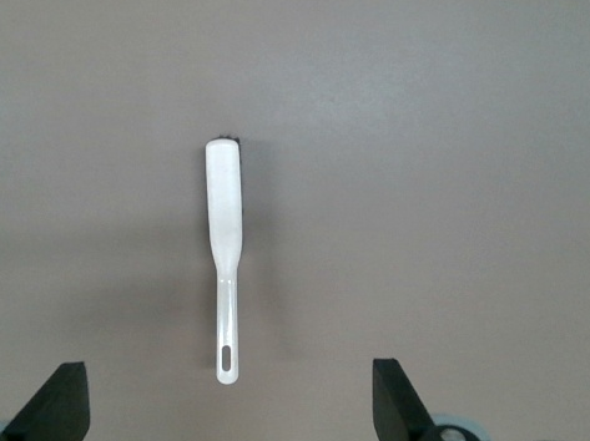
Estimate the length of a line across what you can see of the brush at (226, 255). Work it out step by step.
Real span ≈ 28.3 cm
Endpoints: (221, 138), (232, 382)
Span in pixels = √((232 - 221)² + (382 - 138)²) = 244 px
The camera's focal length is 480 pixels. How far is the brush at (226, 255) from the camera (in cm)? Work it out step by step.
Distance = focal length · real span / span in pixels = 480 · 28.3 / 244 = 55.7 cm
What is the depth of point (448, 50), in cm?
57.7
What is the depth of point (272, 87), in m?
0.589
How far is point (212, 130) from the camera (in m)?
0.598
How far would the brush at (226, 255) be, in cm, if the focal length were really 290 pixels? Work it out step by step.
Distance = focal length · real span / span in pixels = 290 · 28.3 / 244 = 33.6 cm
